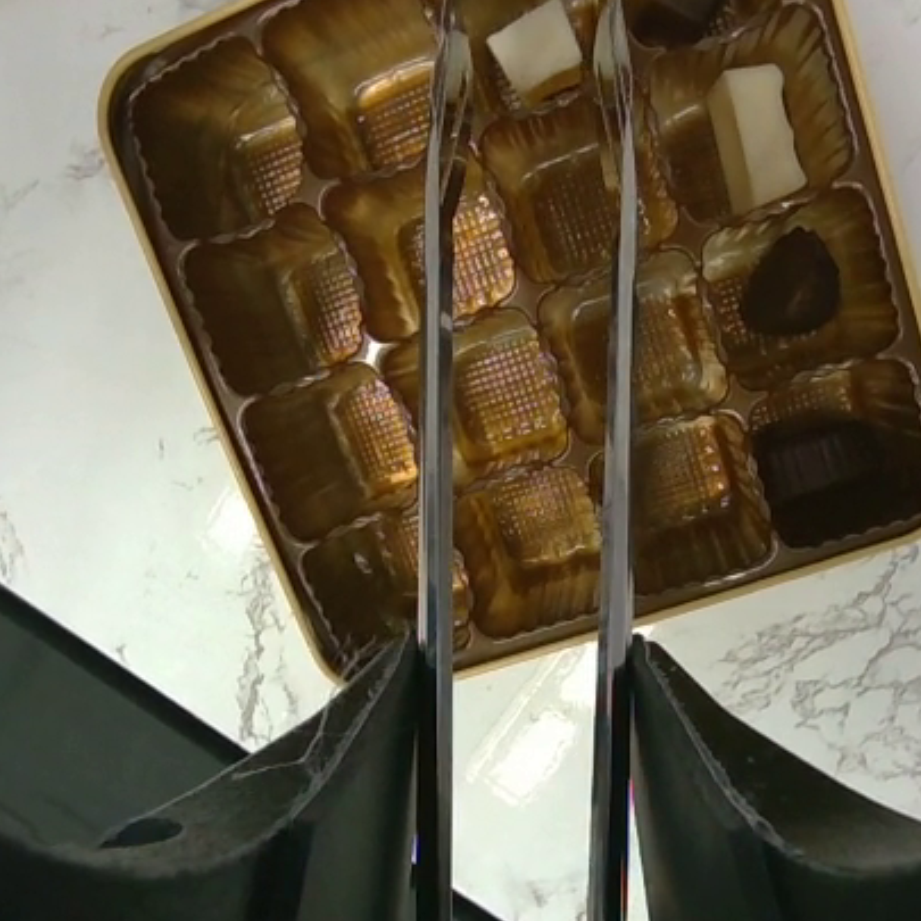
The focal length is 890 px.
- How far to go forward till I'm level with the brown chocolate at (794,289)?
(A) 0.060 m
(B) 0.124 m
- (B)
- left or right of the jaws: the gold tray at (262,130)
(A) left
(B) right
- (A)
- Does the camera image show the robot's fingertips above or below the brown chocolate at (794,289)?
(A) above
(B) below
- (B)
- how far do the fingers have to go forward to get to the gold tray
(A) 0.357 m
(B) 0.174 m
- (B)
